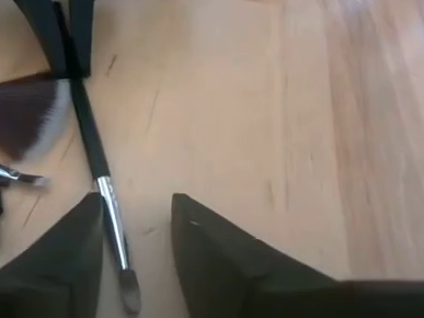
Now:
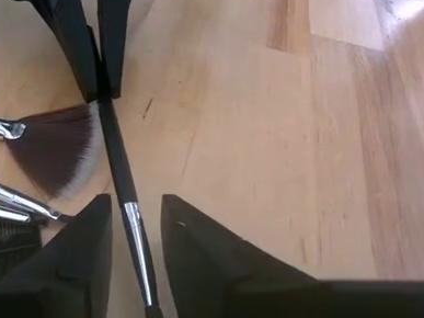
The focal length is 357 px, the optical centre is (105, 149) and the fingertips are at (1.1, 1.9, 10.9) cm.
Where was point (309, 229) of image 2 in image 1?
[276, 173]
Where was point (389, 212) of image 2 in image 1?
[356, 150]
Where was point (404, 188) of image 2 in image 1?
[372, 126]
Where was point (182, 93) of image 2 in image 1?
[147, 47]
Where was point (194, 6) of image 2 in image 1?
out of view
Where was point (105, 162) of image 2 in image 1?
[74, 127]
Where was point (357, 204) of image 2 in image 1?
[325, 145]
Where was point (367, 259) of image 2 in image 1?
[334, 199]
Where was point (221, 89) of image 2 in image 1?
[188, 42]
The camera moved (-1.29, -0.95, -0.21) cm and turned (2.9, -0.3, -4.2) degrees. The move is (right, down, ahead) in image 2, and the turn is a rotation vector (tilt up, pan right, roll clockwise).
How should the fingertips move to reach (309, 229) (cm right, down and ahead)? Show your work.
In image 1: (276, 173)
Lens distortion: small
With the camera's turn undone = (276, 173) rotated by (-2.9, 0.3, 4.2) degrees = (276, 204)
Parallax in x = 276 - 309 = -33 px
Pixels from centre = 276 - 105 = 171 px
Depth = (focal length * move right - pixels from centre * move ahead) / parallax = (357 * (-1.29) - 171 * (-0.21)) / (-33) = (-460.53 - (-35.91)) / (-33) = -424.62 / (-33) = 12.9 cm
Right of the camera = (x - centre x) * depth / focal length = (309 - 105) * 12.9 / 357 = 7.4 cm
Down from the camera = (y - centre y) * depth / focal length = (229 - 149) * 12.9 / 357 = 2.9 cm
Offset = (right, down, depth) - fingertips = (7.4, 2.9, 12.9) - (1.1, 1.9, 10.9) = (6.3, 1.0, 2.0) cm
Between the fingers? no
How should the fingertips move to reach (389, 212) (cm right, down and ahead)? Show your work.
In image 1: (356, 150)
Lens distortion: small
With the camera's turn undone = (356, 150) rotated by (-2.9, 0.3, 4.2) degrees = (358, 187)
Parallax in x = 358 - 389 = -31 px
Pixels from centre = 358 - 105 = 253 px
Depth = (focal length * move right - pixels from centre * move ahead) / parallax = (357 * (-1.29) - 253 * (-0.21)) / (-31) = (-460.53 - (-53.13)) / (-31) = -407.4 / (-31) = 13.1 cm
Right of the camera ≈ 10.6 cm
Down from the camera ≈ 2.4 cm
Offset = (right, down, depth) - fingertips = (10.6, 2.4, 13.1) - (1.1, 1.9, 10.9) = (9.5, 0.5, 2.2) cm
Between the fingers? no
